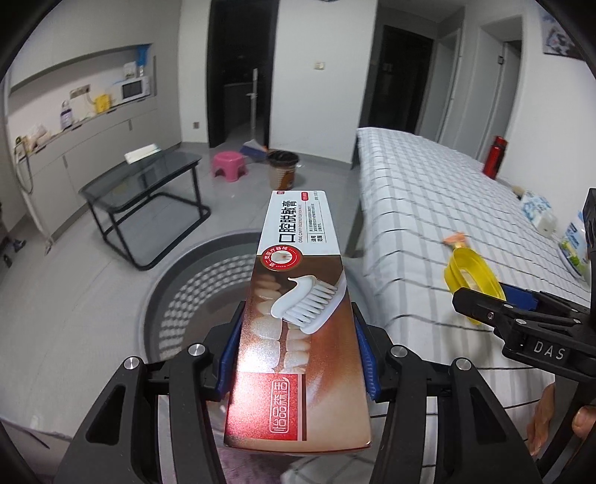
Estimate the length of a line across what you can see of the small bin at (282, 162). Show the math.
Real size ≈ 19.9 cm
Opposite edges: (269, 170), (295, 170)
Size in pixels = 295 - 269 = 26 px
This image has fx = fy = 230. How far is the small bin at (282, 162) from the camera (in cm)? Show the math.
Depth = focal length * real size / size in pixels = 230 * 19.9 / 26 = 176.0 cm
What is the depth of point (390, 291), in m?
0.228
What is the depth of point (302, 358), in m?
0.085
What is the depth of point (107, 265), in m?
1.073
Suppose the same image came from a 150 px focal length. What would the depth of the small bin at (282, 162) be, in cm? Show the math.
Depth = focal length * real size / size in pixels = 150 * 19.9 / 26 = 114.8 cm
